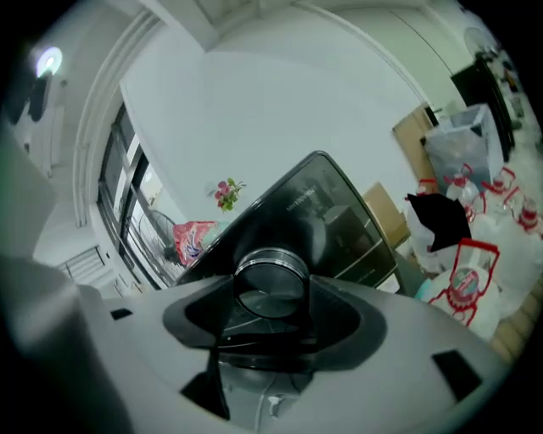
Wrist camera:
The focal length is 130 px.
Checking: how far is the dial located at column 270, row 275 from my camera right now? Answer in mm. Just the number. 88
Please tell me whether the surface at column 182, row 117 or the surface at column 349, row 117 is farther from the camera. surface at column 182, row 117
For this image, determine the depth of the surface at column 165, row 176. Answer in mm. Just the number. 990
